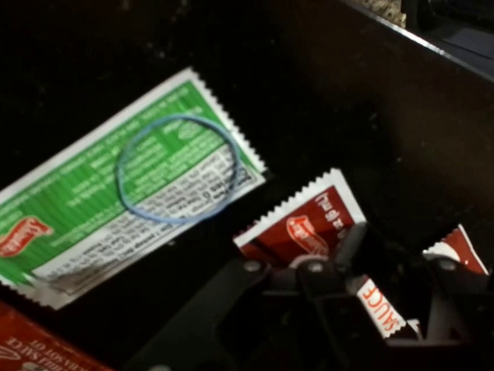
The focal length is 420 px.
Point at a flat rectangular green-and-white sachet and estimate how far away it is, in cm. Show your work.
Position in the image: (99, 193)
Opposite edges: (62, 151), (135, 261)
Span in pixels = √((135 - 62)² + (261 - 151)²) = 132 px
Physical span ≈ 4.4 cm
Distance from the camera = focal length · physical span / span in pixels = 420 · 4.4 / 132 = 14.0 cm
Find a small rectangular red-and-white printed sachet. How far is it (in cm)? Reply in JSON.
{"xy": [297, 222], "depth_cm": 15.3}
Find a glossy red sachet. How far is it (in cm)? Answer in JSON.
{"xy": [18, 363], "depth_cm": 15.6}
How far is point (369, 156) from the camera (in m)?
0.148
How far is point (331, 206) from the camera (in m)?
0.153
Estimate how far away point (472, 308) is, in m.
0.104
